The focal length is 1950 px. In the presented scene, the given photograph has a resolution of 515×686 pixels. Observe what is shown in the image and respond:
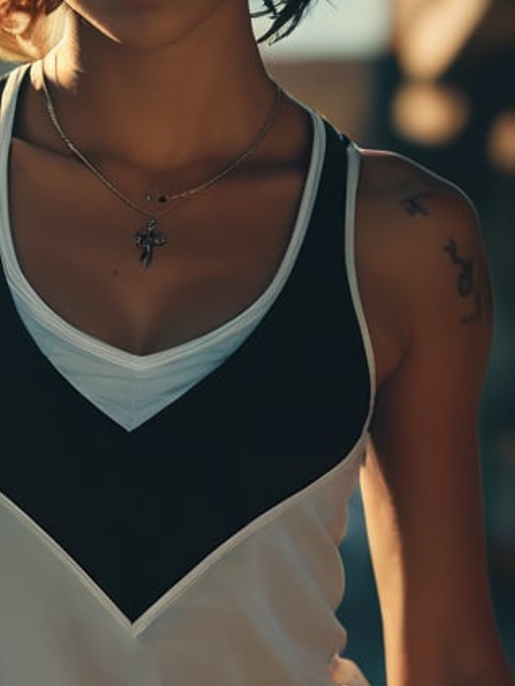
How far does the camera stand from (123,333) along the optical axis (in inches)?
70.9

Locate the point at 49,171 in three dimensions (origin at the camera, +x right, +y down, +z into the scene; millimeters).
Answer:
(-205, -169, 1922)

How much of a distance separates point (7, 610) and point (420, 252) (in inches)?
21.3

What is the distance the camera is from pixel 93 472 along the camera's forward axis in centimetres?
171

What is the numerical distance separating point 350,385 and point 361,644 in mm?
7994

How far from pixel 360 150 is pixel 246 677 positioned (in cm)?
58

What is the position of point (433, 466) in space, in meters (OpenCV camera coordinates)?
(0.17, 0.12, 1.95)

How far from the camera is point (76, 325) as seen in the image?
5.86 feet

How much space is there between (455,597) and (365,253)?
1.21 feet

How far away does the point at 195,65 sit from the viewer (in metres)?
1.96

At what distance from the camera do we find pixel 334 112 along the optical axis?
73.9ft

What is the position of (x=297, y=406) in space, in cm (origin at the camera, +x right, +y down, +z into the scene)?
(4, 6, 178)

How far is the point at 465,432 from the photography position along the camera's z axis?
6.41 feet

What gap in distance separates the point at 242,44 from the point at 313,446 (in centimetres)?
46

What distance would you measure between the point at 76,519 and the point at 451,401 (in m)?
0.43

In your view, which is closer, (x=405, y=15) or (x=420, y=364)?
(x=420, y=364)

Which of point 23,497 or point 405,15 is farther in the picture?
point 405,15

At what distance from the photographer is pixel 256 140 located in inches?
79.0

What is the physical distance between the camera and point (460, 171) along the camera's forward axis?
15143 mm

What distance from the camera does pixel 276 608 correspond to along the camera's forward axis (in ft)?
5.93
